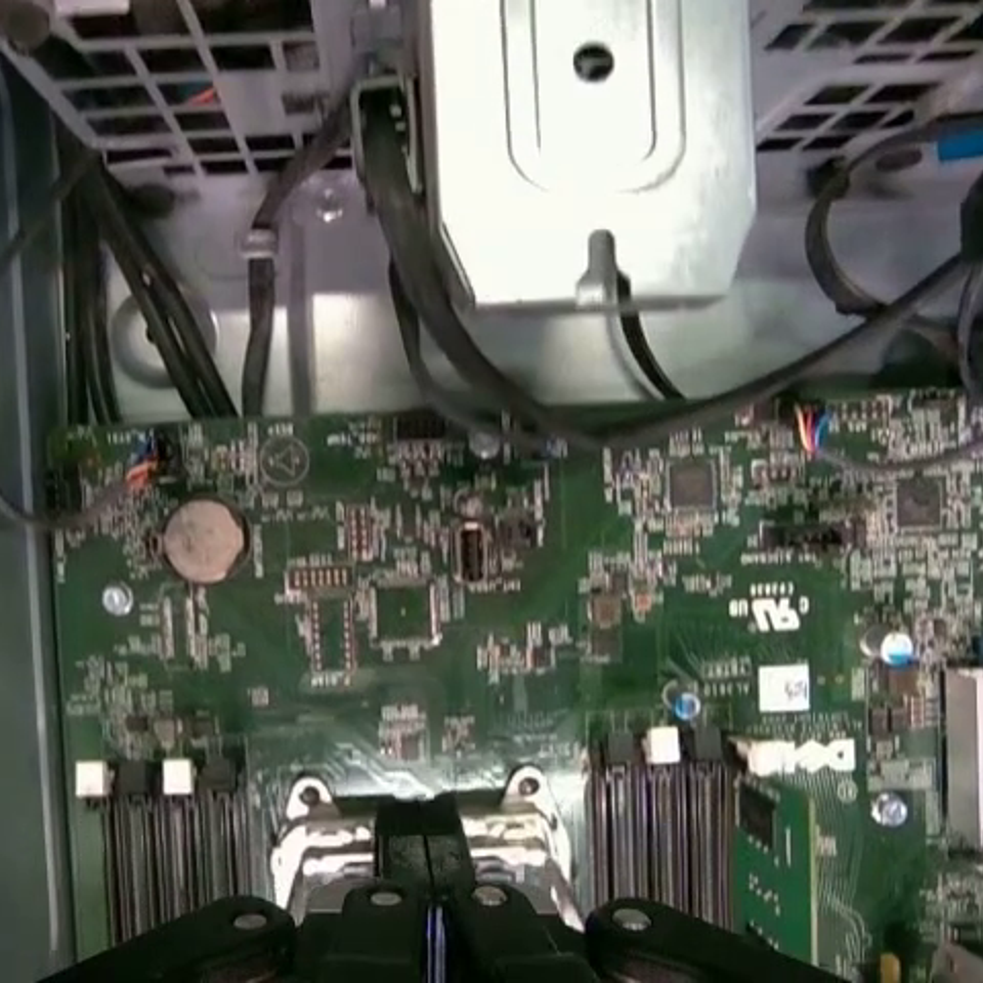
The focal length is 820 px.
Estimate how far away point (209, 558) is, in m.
0.199
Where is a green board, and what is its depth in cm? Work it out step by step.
Pixel: (414, 615)
Edge pixels: (63, 674), (939, 695)
Span in pixels = √((939 − 63)² + (695 − 674)²) = 876 px
True span ≈ 22.4 cm
Distance from the camera = focal length × true span / span in pixels = 820 × 22.4 / 876 = 21.0 cm
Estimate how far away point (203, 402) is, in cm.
21.4
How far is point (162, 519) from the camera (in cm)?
20.4
